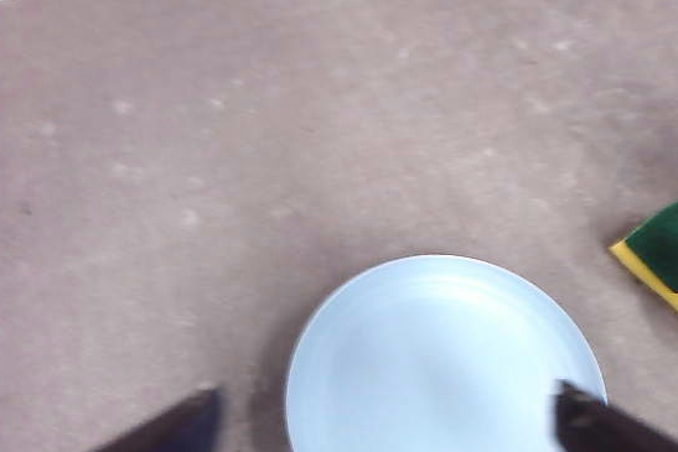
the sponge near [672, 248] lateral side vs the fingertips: Right.
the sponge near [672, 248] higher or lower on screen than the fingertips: Higher.
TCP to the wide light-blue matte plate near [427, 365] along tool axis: 22.9 centimetres.
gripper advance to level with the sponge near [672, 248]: 28.1 centimetres.
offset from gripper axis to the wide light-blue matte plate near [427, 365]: Right by 2.6 centimetres, down by 11.5 centimetres.
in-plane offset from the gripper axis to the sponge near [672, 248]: Right by 20.7 centimetres, down by 4.6 centimetres.
